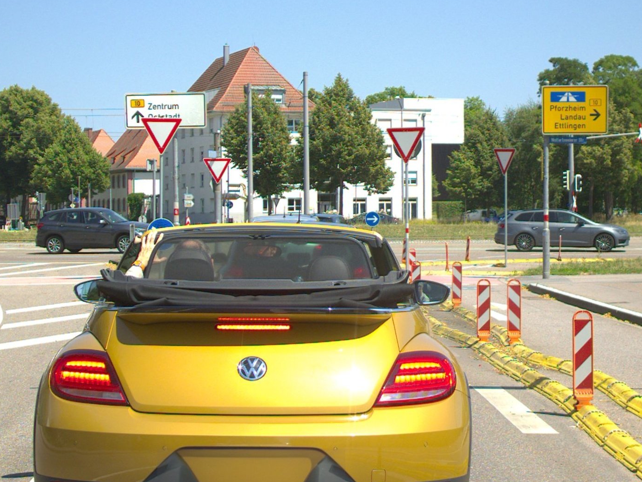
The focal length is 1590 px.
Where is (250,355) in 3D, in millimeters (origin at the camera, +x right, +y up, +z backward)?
(-270, -432, -6056)

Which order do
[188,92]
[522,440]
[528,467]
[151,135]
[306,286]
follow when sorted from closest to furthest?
[306,286], [528,467], [522,440], [151,135], [188,92]

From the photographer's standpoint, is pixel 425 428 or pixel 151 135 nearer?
pixel 425 428

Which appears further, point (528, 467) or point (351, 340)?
point (528, 467)

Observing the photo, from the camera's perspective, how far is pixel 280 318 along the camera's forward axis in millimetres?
6215

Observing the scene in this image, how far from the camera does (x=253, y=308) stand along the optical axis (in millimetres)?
6228

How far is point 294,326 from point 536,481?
3472 mm

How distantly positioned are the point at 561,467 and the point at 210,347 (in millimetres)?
3971

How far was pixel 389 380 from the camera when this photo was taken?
5997 millimetres

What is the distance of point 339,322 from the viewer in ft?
20.1

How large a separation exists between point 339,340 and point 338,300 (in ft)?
0.74

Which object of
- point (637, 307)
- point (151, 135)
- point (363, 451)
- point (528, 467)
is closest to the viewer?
point (363, 451)

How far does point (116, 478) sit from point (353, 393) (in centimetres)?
93

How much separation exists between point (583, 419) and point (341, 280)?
4826mm

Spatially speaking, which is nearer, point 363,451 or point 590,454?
point 363,451

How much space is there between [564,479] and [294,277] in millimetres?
2565

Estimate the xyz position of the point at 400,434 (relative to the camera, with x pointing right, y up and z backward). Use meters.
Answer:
(0.30, -0.71, -5.91)

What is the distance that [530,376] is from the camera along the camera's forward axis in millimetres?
14422

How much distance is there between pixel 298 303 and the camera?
242 inches

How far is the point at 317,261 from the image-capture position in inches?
287

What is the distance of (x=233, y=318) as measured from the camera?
619 centimetres

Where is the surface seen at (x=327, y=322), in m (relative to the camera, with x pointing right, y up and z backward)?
(0.03, -0.31, -6.09)

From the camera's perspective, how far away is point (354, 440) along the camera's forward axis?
587 cm
